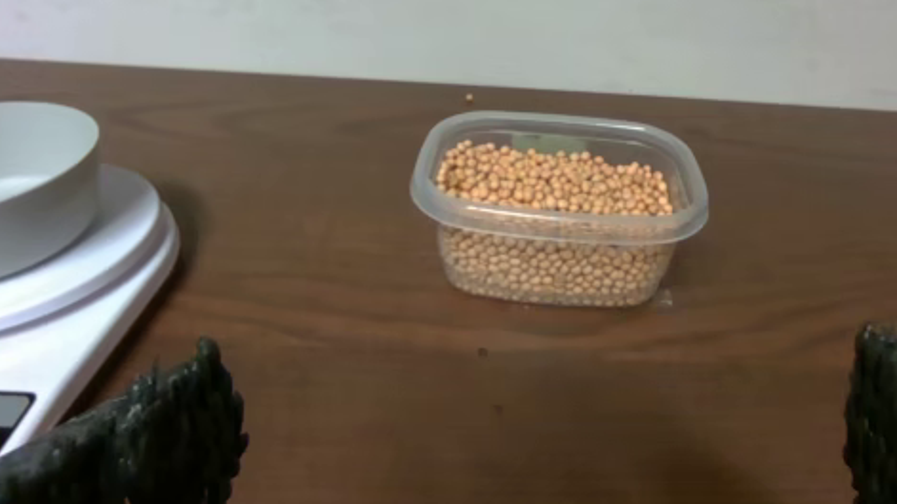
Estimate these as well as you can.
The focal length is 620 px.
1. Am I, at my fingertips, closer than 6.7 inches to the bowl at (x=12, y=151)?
No.
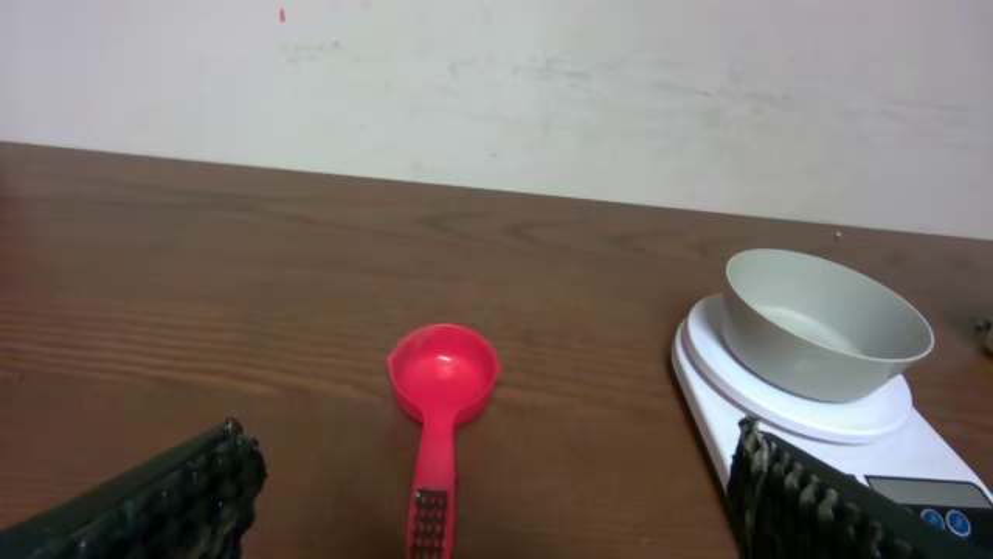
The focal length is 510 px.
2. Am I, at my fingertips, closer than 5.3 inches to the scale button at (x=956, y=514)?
No.
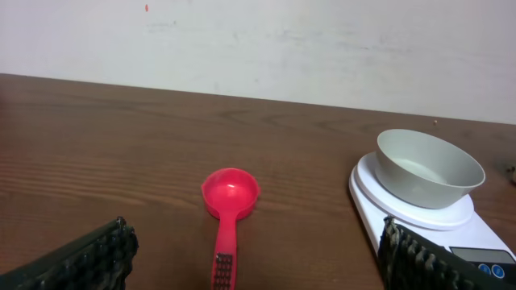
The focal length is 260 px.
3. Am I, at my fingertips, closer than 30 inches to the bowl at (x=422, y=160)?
Yes.
